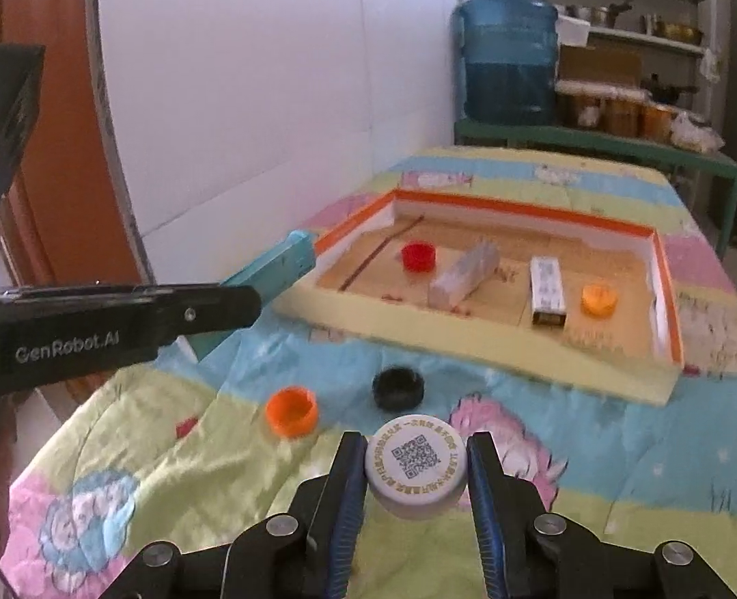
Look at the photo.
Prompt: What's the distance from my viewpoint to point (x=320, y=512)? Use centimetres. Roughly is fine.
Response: 8 centimetres

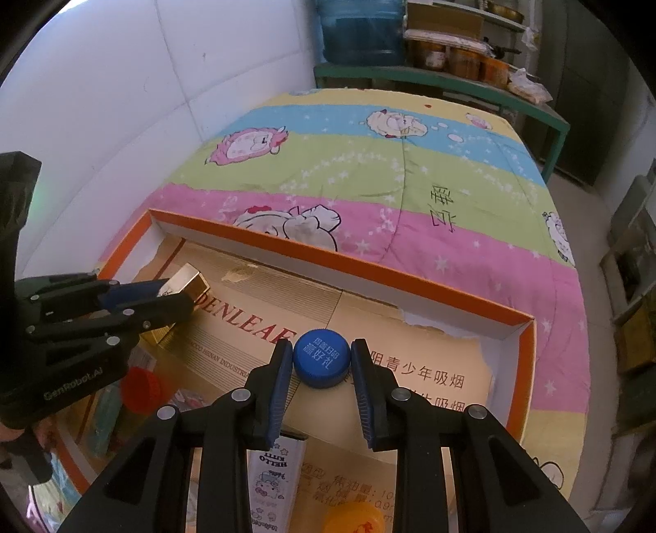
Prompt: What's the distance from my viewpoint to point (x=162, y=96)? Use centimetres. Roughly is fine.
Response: 23 centimetres

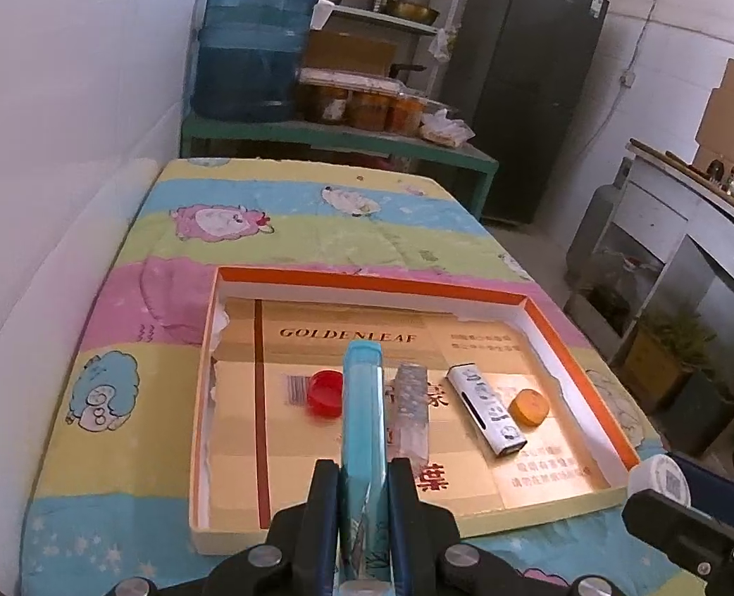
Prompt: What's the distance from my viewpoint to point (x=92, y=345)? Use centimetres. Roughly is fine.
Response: 28 centimetres

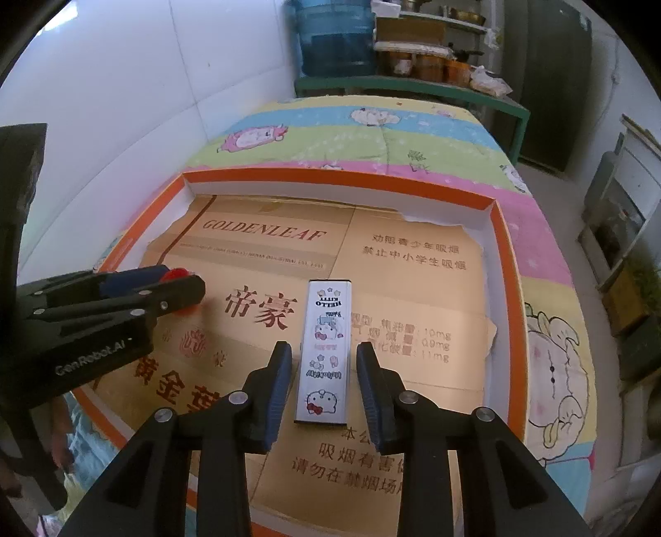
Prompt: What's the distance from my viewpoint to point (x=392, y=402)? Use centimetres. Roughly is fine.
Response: 8 centimetres

